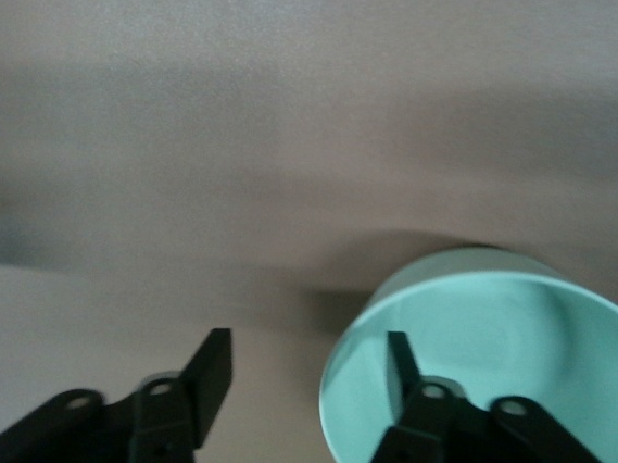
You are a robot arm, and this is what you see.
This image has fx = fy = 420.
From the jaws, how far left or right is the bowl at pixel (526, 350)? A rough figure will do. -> Right by 9 centimeters.
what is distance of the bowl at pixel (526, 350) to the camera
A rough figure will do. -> Roughly 18 centimeters.
